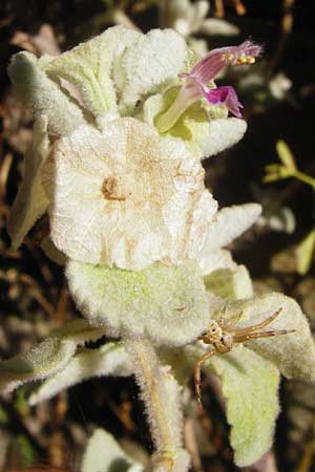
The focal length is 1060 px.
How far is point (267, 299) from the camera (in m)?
0.159
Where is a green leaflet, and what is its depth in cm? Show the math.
Location: (143, 300)
Endpoints: (69, 287), (209, 312)
Apparent size = sqrt((209 - 69)^2 + (312 - 287)^2) = 142 px
Real size ≈ 1.9 cm
Depth = focal length * real size / apparent size = 1060 * 1.9 / 142 = 14.2 cm
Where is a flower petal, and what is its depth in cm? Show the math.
Location: (224, 60)
Endpoints: (189, 74), (259, 46)
Apparent size = sqrt((259 - 189)^2 + (74 - 46)^2) = 75 px
Real size ≈ 1.1 cm
Depth = focal length * real size / apparent size = 1060 * 1.1 / 75 = 15.5 cm
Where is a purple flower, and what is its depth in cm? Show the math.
Location: (204, 78)
Endpoints: (158, 127), (255, 44)
Apparent size = sqrt((255 - 158)^2 + (127 - 44)^2) = 128 px
Real size ≈ 1.8 cm
Depth = focal length * real size / apparent size = 1060 * 1.8 / 128 = 14.9 cm
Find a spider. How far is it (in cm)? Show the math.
Location: (230, 339)
Endpoints: (194, 366), (281, 308)
Apparent size = sqrt((281 - 194)^2 + (366 - 308)^2) = 105 px
Real size ≈ 1.6 cm
Depth = focal length * real size / apparent size = 1060 * 1.6 / 105 = 16.2 cm
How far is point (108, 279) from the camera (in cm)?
14.8
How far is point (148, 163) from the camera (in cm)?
15.0
